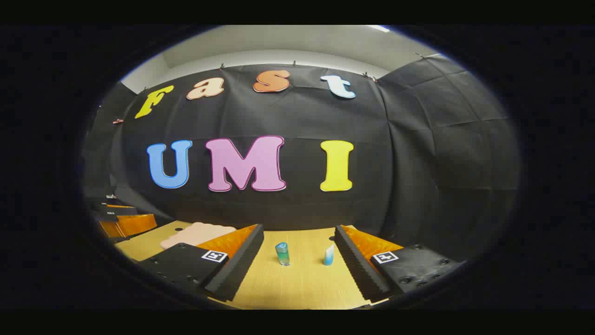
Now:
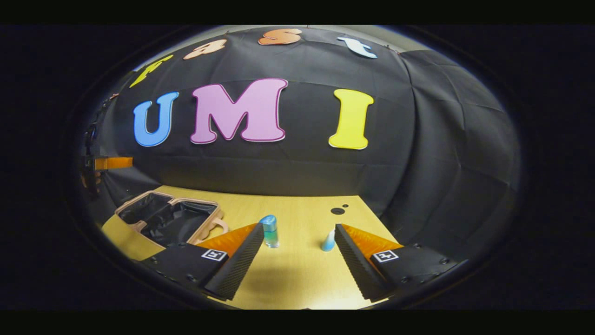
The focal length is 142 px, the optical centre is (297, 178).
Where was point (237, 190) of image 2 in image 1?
hidden
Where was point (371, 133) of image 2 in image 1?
[354, 175]
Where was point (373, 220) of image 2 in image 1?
hidden
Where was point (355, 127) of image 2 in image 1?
[340, 173]
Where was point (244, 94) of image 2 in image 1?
[251, 151]
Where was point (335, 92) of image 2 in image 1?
[322, 144]
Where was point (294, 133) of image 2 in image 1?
[293, 183]
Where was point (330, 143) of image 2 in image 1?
[321, 188]
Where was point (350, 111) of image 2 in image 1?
[335, 160]
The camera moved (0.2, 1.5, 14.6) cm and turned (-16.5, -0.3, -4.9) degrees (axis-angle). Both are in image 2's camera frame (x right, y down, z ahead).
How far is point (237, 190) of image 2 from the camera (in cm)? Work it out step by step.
Match in image 1: hidden, so can't triangulate
Depth ~ 56.0 cm
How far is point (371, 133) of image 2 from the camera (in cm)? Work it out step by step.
Match in image 1: (354, 175)
Lens distortion: too large to triangulate
Depth ~ 44.9 cm
